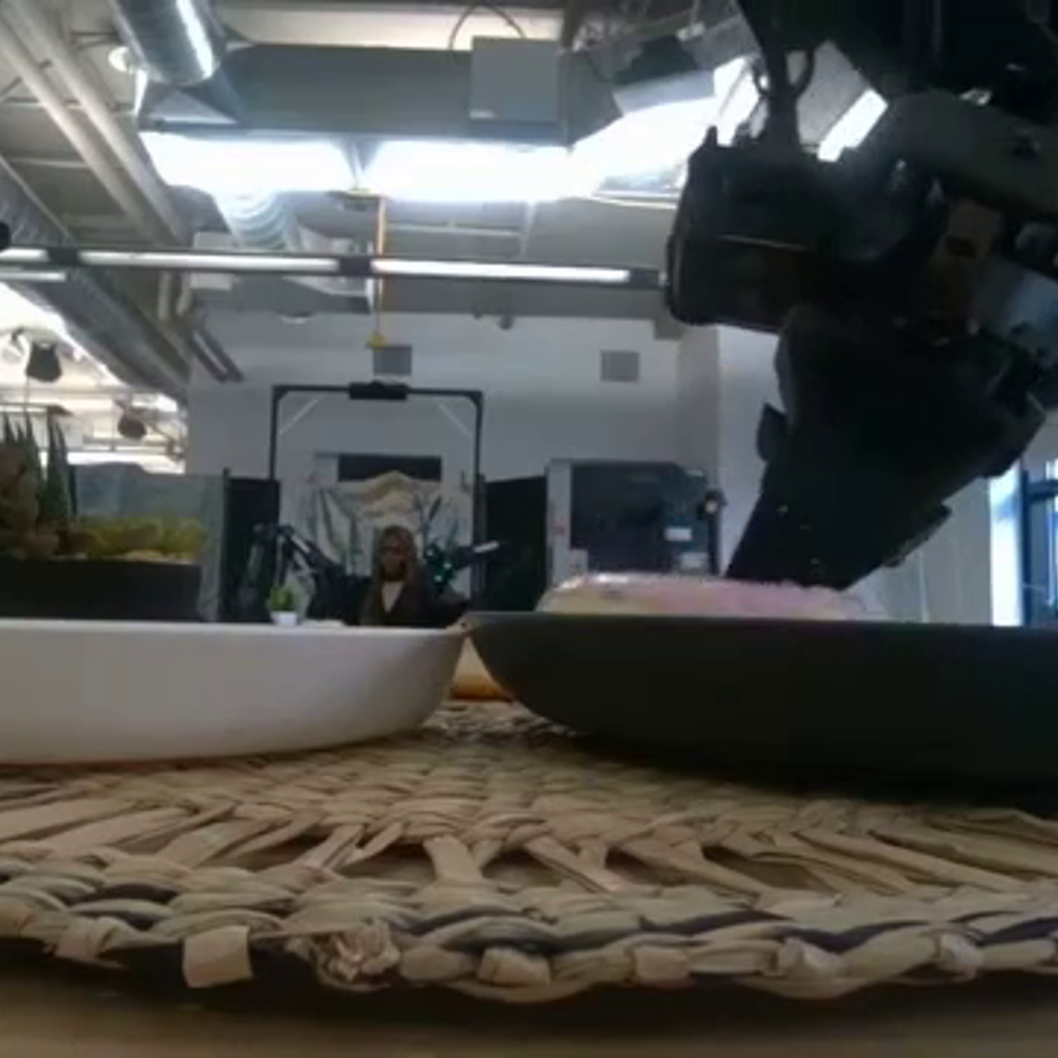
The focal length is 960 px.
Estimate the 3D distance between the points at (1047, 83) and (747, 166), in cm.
9.0
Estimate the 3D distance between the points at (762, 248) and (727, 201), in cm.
1.7
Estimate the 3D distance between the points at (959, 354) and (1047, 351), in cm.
3.3
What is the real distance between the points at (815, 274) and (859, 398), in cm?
5.0
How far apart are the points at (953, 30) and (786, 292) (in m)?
0.078
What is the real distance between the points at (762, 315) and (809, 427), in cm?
7.3
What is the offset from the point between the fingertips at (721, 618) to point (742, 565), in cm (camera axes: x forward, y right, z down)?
-0.9, 0.3, -1.4
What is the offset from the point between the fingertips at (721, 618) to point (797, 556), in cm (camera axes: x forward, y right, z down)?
-1.3, 1.5, -1.7
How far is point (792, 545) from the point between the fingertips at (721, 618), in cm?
2.7
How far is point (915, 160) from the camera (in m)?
0.185
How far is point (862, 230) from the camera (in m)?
0.253
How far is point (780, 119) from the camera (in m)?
0.255
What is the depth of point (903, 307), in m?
0.227
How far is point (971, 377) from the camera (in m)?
0.220
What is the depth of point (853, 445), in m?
0.241
